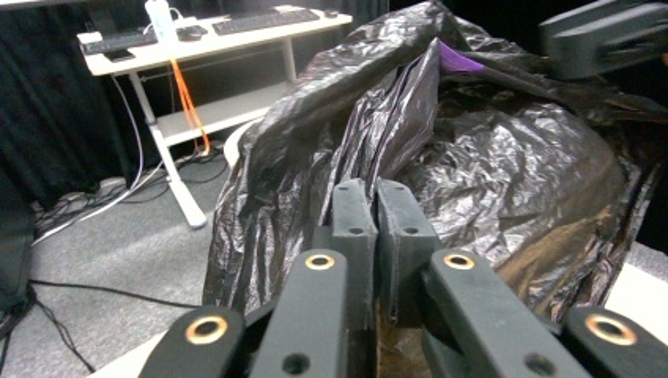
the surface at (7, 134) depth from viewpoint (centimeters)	148
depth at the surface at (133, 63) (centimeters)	109
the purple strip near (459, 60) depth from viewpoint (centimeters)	18
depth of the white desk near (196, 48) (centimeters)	119
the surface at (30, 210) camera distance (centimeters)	157
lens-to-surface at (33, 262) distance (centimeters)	142
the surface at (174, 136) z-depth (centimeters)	165
